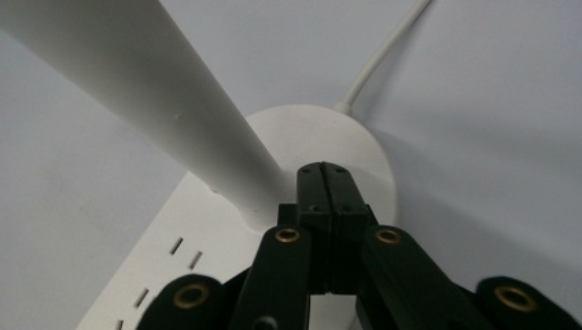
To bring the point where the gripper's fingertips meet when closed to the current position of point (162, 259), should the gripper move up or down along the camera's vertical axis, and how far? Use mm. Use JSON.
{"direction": "down", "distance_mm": 31}

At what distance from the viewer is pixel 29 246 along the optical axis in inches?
7.87

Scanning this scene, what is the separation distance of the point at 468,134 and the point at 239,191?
112 millimetres

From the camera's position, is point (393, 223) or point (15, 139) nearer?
point (393, 223)

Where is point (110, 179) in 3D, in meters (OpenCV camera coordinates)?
(-0.123, 0.009, 0.204)

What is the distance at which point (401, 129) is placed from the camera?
0.151 meters

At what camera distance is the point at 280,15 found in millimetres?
221

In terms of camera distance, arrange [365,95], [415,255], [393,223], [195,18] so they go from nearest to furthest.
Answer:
[415,255] → [393,223] → [365,95] → [195,18]

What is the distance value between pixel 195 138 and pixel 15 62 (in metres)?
0.422

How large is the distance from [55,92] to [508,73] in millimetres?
361

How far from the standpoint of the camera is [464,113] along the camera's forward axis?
0.473 ft

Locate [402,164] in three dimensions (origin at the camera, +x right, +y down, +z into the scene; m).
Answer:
(0.054, -0.001, 0.143)

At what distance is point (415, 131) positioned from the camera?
14.8 cm

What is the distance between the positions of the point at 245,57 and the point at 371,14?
9.0 cm

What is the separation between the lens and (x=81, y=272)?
17.5 cm

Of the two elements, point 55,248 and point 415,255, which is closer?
point 415,255

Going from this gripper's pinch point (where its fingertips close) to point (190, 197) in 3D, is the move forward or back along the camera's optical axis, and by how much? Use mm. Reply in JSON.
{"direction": "forward", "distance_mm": 23}

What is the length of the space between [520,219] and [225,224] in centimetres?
11.8

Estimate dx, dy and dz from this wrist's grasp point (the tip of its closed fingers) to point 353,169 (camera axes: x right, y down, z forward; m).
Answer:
(0.017, -0.007, 0.008)

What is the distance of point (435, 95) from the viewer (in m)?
0.153

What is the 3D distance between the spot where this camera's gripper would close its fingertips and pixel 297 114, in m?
0.044

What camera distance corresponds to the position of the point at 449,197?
0.425 feet

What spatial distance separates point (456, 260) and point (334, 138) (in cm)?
7.0

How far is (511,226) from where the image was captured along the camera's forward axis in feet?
0.385

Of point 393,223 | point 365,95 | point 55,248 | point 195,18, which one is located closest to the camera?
point 393,223

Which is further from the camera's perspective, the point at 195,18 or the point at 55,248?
the point at 195,18

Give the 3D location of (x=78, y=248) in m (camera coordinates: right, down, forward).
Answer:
(-0.132, 0.051, 0.185)
